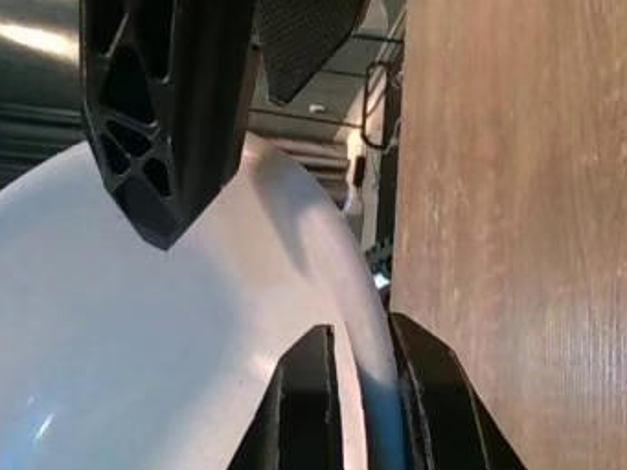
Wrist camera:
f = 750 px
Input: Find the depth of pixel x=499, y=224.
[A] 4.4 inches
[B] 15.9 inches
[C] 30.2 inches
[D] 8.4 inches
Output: B
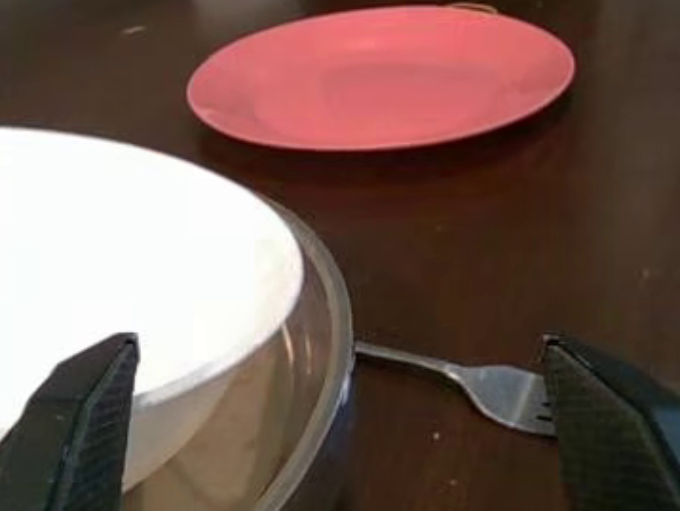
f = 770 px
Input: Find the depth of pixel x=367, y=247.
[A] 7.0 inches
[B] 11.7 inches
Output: B
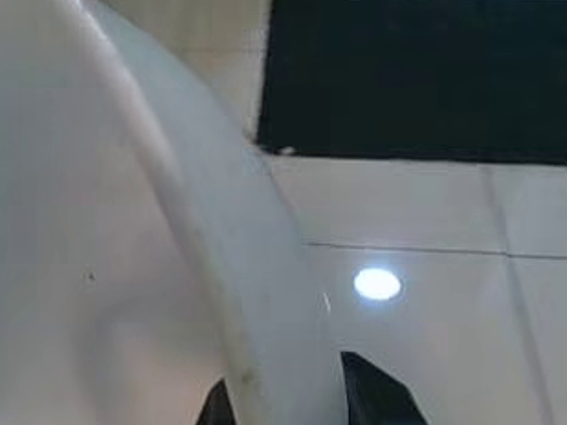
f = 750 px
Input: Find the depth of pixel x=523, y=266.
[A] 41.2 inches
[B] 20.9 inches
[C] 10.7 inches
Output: A
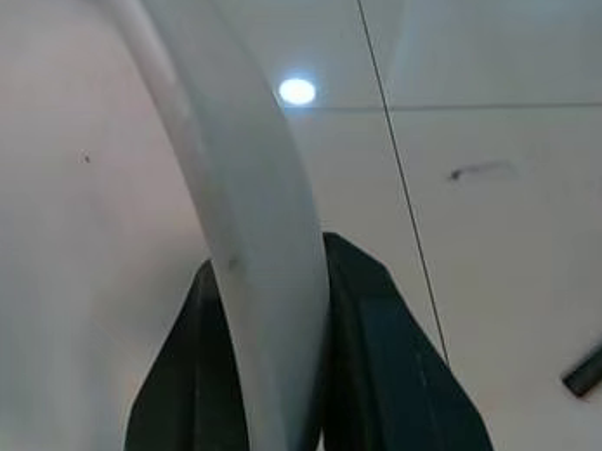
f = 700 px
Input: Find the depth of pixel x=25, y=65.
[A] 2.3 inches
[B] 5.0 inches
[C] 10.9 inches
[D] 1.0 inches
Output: B
